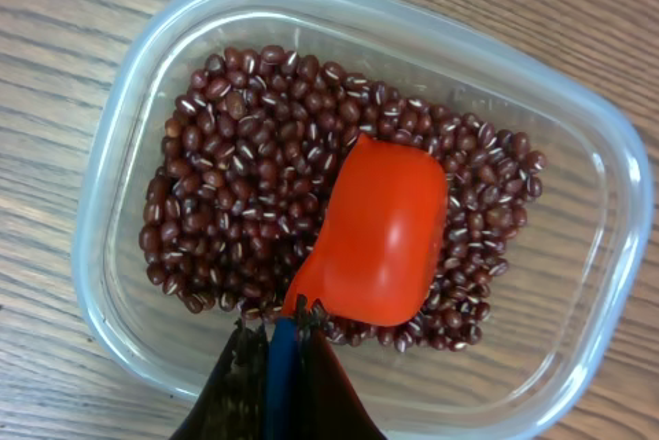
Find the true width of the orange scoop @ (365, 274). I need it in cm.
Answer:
3.8 centimetres
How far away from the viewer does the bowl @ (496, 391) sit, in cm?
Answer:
21.8 centimetres
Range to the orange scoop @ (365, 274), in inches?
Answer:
5.1 inches
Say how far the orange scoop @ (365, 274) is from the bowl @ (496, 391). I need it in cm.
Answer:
13.9 centimetres
